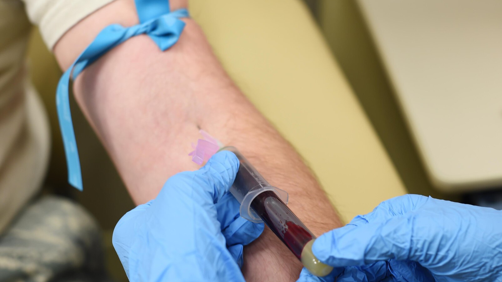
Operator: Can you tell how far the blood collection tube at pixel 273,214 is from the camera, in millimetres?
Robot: ~470 millimetres
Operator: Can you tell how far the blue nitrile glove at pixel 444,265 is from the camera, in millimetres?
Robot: ~477 millimetres
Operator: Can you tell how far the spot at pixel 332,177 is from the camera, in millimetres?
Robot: ~616 millimetres
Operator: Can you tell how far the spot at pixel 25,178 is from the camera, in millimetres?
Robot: ~691 millimetres
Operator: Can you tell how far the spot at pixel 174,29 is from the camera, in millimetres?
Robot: ~569 millimetres
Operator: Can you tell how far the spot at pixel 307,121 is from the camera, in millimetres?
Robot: ~659 millimetres
